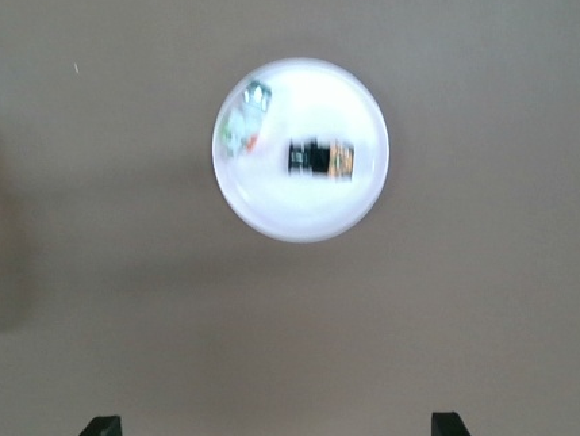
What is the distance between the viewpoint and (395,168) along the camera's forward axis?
22.06 inches

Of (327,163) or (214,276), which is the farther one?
(214,276)

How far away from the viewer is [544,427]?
0.614 meters

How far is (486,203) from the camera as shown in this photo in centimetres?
56.1

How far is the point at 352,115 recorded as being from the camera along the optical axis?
1.784ft

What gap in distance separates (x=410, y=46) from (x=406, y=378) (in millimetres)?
374

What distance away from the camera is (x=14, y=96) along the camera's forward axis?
572mm

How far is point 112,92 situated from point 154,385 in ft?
1.127

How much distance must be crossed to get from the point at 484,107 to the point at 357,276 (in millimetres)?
227

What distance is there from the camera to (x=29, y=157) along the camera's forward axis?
58.5 cm

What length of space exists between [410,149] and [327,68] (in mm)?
121

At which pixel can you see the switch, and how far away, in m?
(321, 159), 0.550 m

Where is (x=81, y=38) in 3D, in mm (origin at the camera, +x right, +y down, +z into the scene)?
(-216, -186, 555)

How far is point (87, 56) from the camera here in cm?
55.8

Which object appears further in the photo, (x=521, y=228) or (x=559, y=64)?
(x=521, y=228)

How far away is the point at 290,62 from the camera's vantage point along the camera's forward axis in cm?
53.4

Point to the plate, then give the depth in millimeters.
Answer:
(281,211), 575 millimeters

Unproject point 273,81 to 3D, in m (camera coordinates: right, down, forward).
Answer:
(-0.016, -0.138, 0.538)

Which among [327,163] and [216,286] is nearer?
[327,163]
